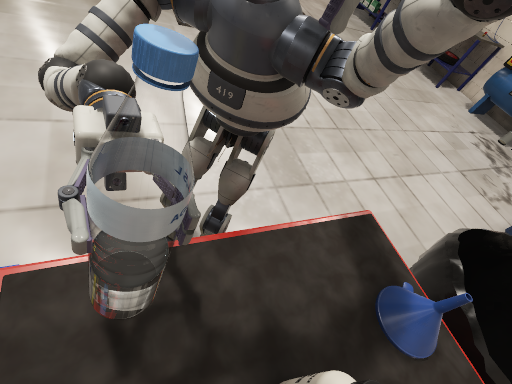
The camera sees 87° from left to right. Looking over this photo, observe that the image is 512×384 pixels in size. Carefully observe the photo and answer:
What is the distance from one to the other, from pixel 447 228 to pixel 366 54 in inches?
84.59

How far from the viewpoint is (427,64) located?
189.61 inches

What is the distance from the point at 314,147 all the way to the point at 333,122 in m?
0.51

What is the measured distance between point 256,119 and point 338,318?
0.45 m

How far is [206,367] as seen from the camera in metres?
0.34

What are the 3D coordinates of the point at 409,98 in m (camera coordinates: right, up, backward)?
(1.999, 1.217, -3.516)

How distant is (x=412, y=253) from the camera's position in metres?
1.77

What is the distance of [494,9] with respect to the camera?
0.25m

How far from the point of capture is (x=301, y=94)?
2.139ft

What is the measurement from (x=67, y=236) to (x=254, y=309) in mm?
1120

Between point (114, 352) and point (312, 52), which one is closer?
point (114, 352)

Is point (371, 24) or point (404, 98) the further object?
point (371, 24)

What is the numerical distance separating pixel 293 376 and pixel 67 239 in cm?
117.6

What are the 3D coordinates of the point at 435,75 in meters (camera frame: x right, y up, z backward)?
(3.047, 1.978, -4.583)

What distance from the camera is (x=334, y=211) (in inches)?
70.24

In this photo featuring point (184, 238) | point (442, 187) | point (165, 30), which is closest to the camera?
point (165, 30)

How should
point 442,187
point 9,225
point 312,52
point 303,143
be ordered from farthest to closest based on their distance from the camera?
point 442,187 → point 303,143 → point 9,225 → point 312,52

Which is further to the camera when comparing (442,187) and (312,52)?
(442,187)

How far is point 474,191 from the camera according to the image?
254.6 cm

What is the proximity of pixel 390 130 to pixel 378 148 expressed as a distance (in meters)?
0.46

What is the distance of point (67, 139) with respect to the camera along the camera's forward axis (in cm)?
147.1

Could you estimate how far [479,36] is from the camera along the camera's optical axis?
12.042ft

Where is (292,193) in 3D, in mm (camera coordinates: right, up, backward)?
(238, -10, -1763)
